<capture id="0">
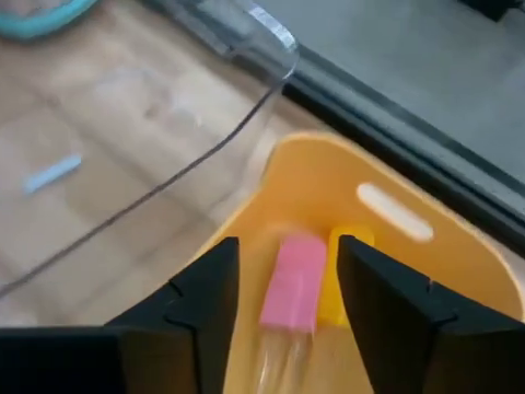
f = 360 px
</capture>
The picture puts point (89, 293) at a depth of 21.4 centimeters.
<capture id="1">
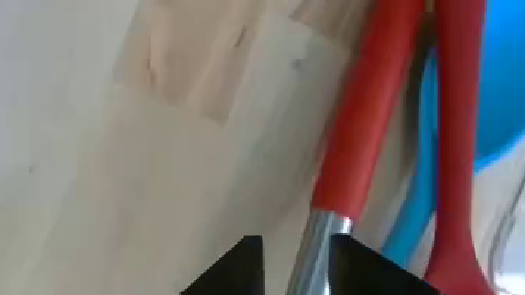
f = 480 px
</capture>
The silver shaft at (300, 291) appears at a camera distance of 17.1 centimeters.
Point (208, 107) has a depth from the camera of 17.6 centimeters.
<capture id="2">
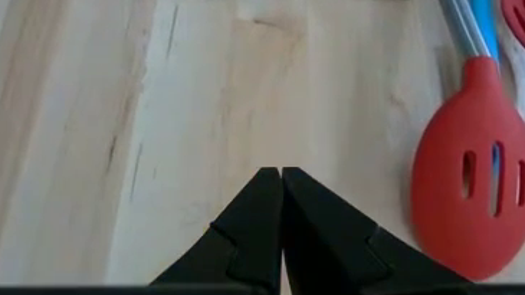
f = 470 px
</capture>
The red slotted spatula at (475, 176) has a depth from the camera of 22.7 centimeters.
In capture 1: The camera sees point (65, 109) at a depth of 15.9 centimeters.
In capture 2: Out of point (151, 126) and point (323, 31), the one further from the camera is point (323, 31).
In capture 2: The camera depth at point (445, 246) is 23.2 centimeters.
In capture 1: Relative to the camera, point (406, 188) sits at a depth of 20.2 centimeters.
